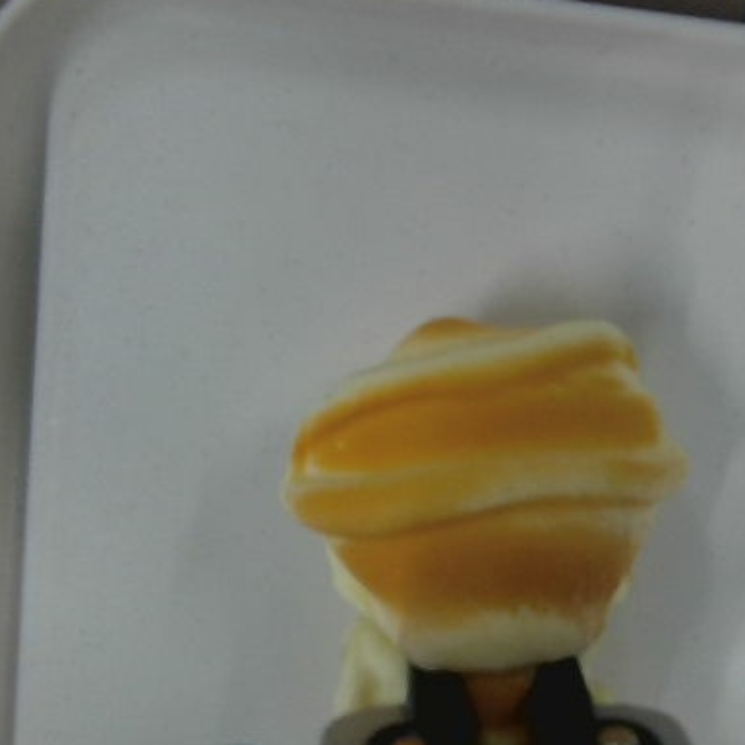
Compared to 12 cm, is the bread at 482,490 wider?
1: No
2: Yes
-> 1
